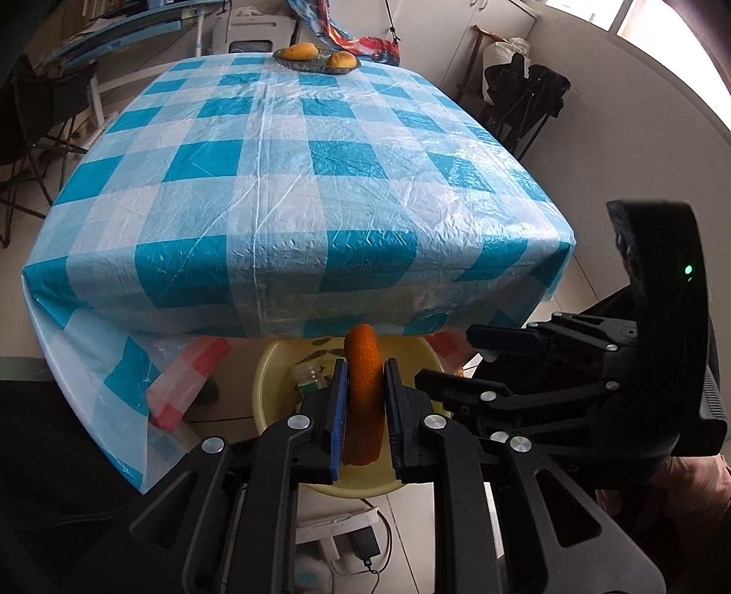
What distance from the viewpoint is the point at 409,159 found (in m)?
0.220

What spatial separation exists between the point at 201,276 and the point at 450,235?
151mm

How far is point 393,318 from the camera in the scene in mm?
257

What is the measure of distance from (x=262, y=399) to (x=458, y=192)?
0.259m

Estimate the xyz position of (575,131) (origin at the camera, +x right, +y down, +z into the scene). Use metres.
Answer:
(1.030, -0.804, 0.897)

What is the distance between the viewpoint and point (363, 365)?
0.112 meters

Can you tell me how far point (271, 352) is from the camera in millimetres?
275

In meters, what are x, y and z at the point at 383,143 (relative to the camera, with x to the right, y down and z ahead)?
(0.018, -0.138, 0.227)

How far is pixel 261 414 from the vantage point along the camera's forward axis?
0.241 m

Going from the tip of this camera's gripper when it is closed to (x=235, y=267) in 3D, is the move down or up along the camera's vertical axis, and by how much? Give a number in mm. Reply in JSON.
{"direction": "up", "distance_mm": 50}

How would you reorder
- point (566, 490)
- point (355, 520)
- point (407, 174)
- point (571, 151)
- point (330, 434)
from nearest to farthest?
1. point (566, 490)
2. point (330, 434)
3. point (407, 174)
4. point (355, 520)
5. point (571, 151)

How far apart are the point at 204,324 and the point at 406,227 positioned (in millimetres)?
147

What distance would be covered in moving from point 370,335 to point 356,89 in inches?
13.83

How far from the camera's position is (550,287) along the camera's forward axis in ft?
0.869

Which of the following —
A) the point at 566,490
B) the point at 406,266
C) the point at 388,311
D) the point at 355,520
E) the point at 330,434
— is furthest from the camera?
the point at 355,520

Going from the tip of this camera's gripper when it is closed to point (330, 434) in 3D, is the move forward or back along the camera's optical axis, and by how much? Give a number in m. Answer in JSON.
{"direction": "back", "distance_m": 0.059}

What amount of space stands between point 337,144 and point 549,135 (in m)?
1.465

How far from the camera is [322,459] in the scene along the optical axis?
6.5cm

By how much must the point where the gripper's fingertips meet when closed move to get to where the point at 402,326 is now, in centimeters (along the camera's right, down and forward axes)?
(4.0, -0.5, 15.5)

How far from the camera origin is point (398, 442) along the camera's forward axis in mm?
73

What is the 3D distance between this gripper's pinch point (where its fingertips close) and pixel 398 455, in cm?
6.3

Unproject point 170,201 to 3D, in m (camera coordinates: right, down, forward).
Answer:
(-0.117, -0.058, 0.134)

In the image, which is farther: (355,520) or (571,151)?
(571,151)

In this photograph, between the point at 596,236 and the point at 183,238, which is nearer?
the point at 183,238

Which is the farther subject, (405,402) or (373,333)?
(373,333)

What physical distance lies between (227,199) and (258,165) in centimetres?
4.2

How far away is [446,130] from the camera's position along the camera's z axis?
0.288m
